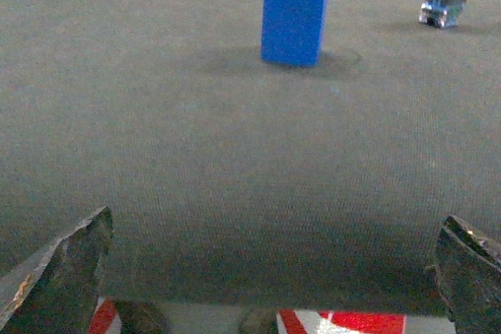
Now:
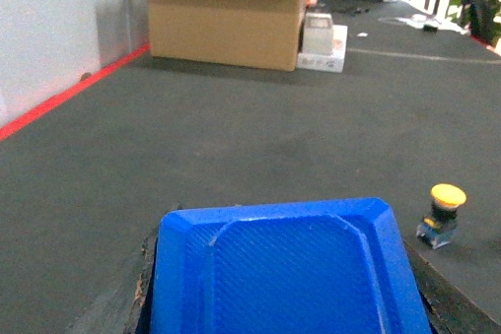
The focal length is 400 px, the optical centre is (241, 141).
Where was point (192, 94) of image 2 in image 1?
out of view
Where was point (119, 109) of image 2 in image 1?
out of view
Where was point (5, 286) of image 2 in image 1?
out of view
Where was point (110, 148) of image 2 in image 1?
out of view
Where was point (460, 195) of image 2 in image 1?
out of view
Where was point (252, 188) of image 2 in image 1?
[214, 3]
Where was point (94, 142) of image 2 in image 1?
out of view
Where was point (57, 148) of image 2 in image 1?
out of view
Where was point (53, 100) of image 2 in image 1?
out of view
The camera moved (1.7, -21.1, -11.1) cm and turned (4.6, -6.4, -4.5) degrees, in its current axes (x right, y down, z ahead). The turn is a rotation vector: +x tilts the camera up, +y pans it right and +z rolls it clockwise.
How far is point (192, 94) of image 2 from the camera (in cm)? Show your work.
In image 1: out of view, so can't triangulate
Estimated depth ≈ 100.3 cm
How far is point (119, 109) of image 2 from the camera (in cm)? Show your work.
In image 1: out of view, so can't triangulate
Estimated depth ≈ 90.2 cm
